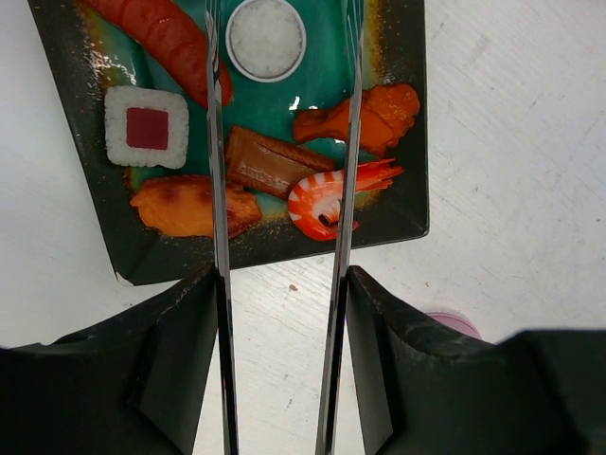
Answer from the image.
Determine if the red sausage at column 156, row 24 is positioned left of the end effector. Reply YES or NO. YES
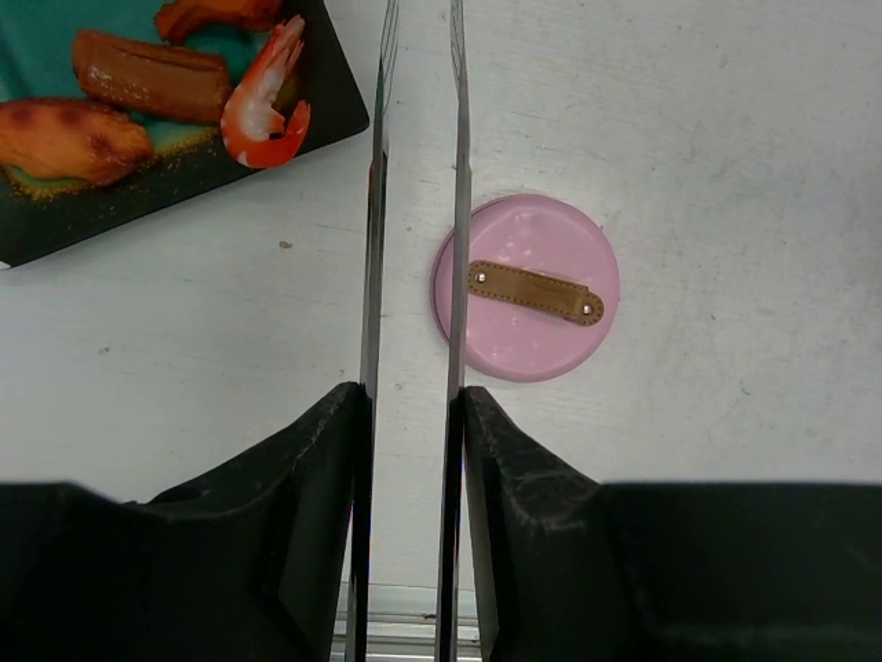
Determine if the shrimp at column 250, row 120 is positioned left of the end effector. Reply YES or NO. YES
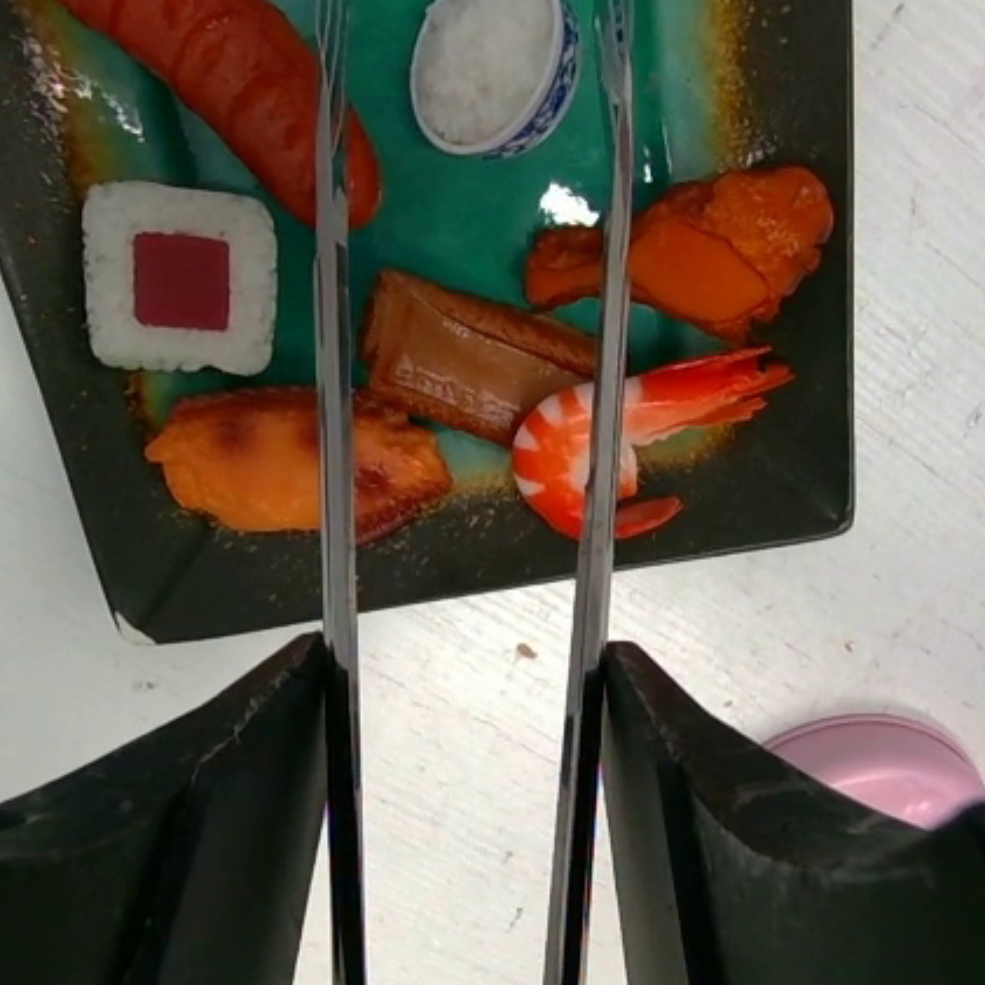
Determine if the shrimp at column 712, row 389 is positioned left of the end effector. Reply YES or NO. NO
